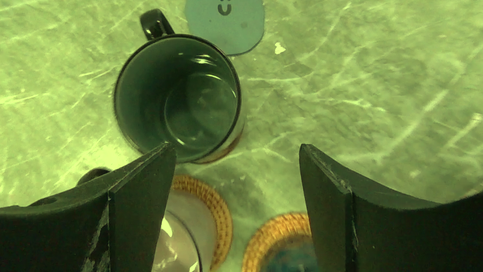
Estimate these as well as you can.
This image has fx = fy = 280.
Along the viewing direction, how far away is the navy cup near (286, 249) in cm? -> 22.9
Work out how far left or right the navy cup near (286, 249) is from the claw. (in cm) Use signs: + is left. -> -3.7
